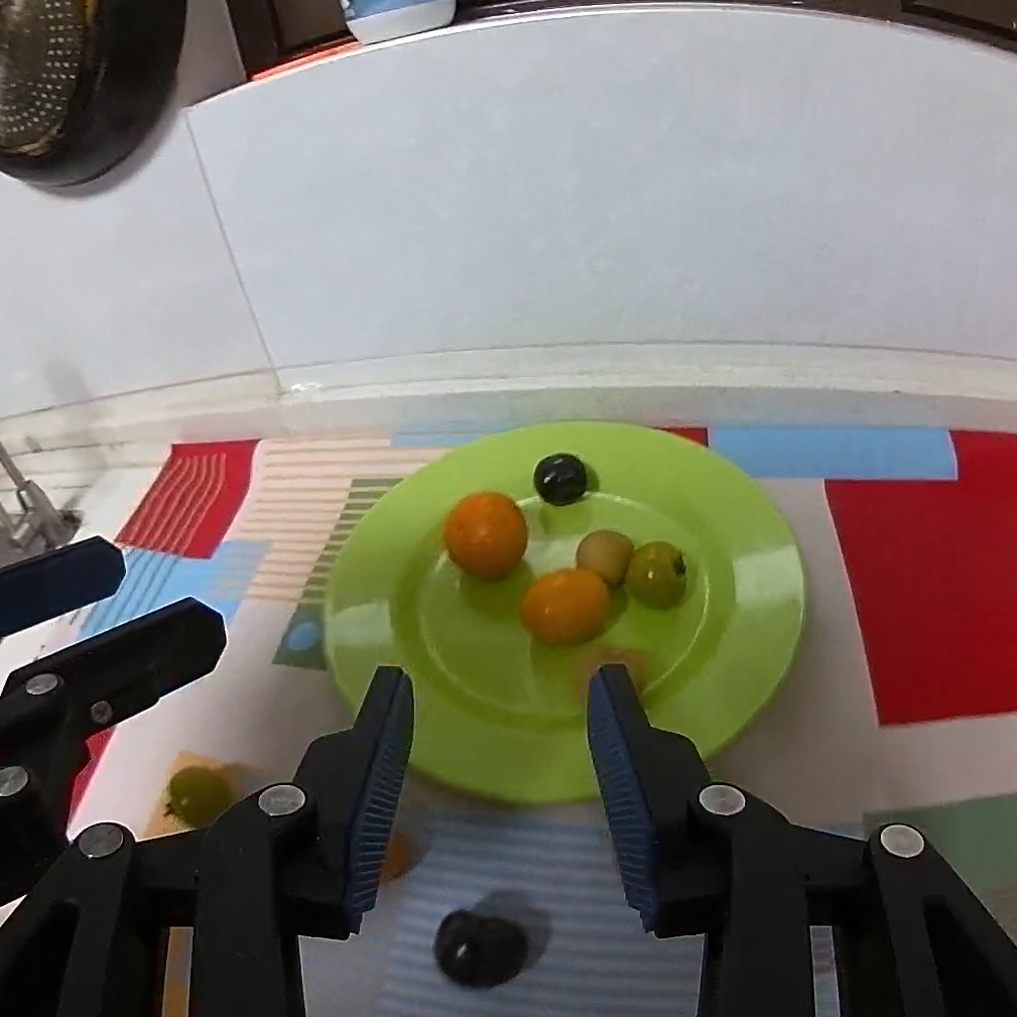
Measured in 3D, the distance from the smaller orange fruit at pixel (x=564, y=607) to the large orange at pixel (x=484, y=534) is 0.05 m.
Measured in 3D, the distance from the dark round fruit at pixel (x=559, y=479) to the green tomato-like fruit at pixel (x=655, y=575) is 0.08 m.
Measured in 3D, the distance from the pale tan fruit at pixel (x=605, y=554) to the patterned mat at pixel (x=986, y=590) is 0.20 m.
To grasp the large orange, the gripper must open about 0.04 m.
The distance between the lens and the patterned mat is 0.24 m.
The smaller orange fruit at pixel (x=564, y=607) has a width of 0.04 m.
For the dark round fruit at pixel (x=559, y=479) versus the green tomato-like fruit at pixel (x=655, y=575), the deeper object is the dark round fruit.
